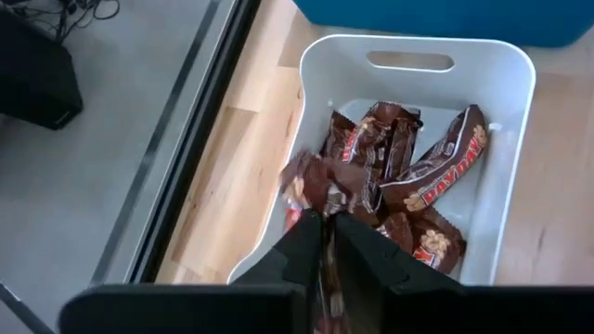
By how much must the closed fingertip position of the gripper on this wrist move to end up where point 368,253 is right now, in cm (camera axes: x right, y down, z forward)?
(0.6, 0.1, -3.8)

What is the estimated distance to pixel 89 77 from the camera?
196.2cm

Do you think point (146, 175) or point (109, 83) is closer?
point (146, 175)

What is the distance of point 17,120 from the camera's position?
2.16m

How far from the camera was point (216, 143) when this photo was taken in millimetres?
323

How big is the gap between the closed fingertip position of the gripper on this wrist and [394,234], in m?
0.11

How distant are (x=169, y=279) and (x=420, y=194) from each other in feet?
0.83

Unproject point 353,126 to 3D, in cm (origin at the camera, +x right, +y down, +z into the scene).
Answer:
(4.3, -3.5, 24.3)

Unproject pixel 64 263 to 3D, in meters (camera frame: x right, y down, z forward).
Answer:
(-1.278, 0.513, 1.616)

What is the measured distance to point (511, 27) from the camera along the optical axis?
218 millimetres

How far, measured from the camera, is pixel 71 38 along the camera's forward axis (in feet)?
7.13

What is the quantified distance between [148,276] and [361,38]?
29.4 centimetres

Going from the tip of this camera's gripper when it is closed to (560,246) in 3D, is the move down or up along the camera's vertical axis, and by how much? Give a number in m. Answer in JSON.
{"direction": "down", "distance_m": 0.031}

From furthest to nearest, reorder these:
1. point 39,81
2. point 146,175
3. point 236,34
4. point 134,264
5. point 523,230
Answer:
point 39,81, point 146,175, point 236,34, point 134,264, point 523,230

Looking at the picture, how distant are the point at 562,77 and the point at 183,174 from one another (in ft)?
1.10

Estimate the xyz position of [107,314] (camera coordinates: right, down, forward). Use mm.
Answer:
(-23, 18, 36)

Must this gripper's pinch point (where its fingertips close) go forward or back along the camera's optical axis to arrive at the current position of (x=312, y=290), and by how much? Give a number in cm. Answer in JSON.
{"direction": "back", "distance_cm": 5.1}

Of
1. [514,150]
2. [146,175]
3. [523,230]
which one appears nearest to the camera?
[514,150]

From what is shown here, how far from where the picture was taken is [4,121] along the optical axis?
2.22 meters

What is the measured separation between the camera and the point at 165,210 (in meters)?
0.30

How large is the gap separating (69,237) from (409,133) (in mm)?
2016

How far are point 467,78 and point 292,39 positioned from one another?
7.43 inches

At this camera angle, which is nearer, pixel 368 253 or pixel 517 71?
pixel 368 253

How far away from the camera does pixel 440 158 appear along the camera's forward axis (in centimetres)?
20.0

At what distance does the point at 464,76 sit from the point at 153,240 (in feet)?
1.00

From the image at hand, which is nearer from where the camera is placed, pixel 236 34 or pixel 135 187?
pixel 236 34

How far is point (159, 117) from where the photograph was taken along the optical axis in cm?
162.4
